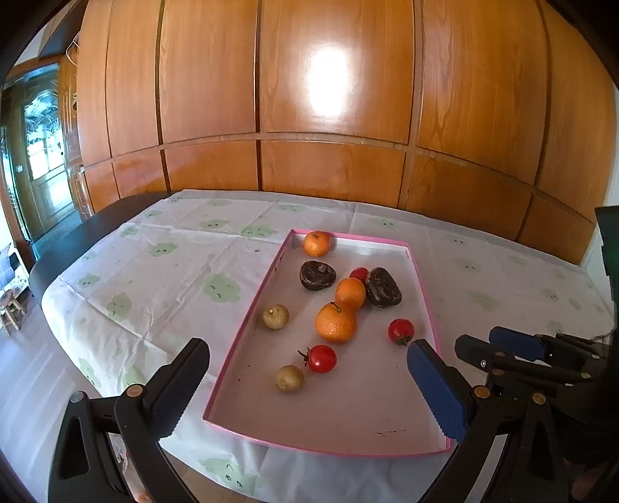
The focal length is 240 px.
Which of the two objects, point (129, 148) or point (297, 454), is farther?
point (129, 148)

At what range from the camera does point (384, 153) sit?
49.4 cm

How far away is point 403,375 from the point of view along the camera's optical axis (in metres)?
0.20

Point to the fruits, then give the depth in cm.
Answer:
(335,322), 21.9 cm

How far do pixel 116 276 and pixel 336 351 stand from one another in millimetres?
380

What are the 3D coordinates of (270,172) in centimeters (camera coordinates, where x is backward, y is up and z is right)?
(-59.6, 26.0, -10.0)

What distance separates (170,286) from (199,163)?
49.6cm

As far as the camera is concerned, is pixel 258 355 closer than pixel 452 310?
Yes

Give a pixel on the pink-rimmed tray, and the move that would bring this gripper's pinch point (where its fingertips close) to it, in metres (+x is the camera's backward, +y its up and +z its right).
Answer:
(247, 325), offset (-0.095, -0.020, -0.059)

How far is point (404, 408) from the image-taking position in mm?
174

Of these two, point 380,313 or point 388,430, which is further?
point 380,313

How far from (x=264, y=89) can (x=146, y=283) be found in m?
0.52

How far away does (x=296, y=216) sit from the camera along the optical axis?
0.48 m

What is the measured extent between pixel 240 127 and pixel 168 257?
0.40 meters

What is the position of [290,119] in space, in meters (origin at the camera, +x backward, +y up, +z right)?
(-0.500, 0.368, -0.043)

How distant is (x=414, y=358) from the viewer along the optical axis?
9.9 centimetres

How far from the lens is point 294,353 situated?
22.3 centimetres

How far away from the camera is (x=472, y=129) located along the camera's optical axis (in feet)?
1.26

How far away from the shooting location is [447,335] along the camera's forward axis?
9.60 inches
